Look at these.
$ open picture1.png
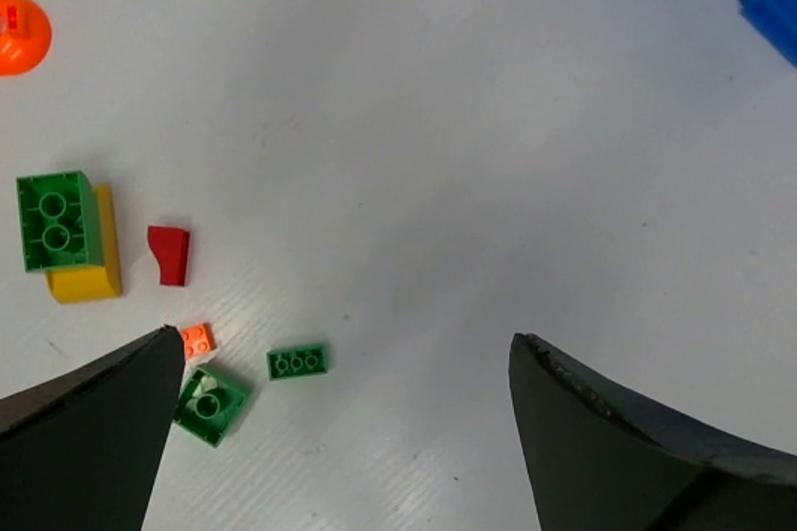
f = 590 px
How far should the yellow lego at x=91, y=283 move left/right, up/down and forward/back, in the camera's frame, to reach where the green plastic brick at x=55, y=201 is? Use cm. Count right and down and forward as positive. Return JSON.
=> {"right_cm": -1.3, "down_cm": -4.1, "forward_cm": -1.2}
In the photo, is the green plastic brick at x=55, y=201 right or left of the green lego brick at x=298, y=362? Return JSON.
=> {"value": "left"}
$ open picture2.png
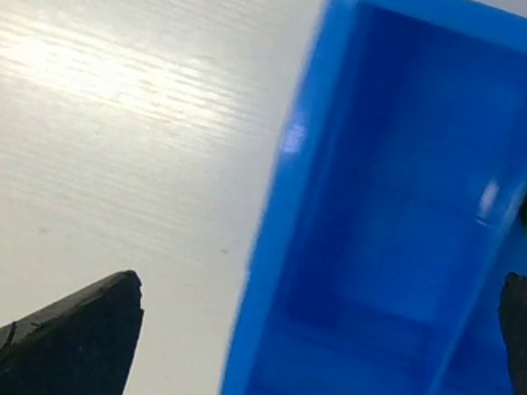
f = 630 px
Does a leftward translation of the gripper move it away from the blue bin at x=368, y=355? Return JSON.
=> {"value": true}
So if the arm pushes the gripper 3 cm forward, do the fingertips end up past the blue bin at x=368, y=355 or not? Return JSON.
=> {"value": false}
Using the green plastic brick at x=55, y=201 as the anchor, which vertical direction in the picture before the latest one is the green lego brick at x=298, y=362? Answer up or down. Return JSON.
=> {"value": "down"}
